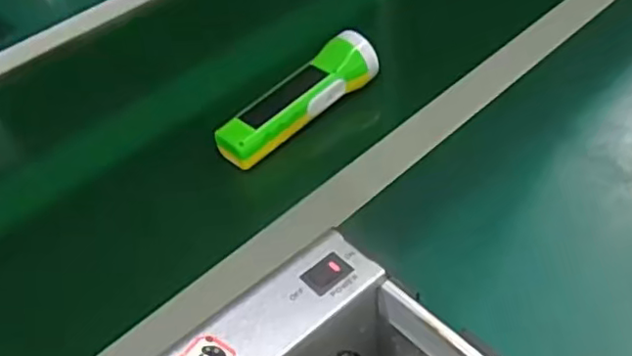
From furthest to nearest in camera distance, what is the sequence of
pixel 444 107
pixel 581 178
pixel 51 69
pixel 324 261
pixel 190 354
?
pixel 51 69 → pixel 444 107 → pixel 581 178 → pixel 324 261 → pixel 190 354

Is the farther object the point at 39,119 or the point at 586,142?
the point at 39,119

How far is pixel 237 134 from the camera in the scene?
56.9 cm

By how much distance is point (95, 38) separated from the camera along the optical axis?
29.74 inches

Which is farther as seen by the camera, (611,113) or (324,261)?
(611,113)

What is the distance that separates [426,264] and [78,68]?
19.07 inches

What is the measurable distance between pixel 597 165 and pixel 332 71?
24.3 cm

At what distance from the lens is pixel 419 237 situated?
50.5cm

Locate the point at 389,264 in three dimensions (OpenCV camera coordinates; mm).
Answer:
(55, 64, 486)

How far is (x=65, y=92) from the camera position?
0.756 meters

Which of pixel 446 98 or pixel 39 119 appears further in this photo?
pixel 39 119

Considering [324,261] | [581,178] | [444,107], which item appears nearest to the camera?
[324,261]

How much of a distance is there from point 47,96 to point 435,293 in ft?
1.673

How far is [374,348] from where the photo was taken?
1.101ft

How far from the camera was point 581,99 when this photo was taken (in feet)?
1.941

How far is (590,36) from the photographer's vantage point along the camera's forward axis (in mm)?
649

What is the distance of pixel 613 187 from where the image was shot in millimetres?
514

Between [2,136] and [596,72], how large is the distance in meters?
0.729

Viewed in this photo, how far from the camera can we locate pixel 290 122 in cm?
58.7

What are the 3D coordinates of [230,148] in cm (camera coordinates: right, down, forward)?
(-7.4, -2.6, 56.3)

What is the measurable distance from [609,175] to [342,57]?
0.252 m

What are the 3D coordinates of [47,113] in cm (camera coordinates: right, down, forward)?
(-31.0, -7.4, 75.5)

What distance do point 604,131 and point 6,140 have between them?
73.3cm
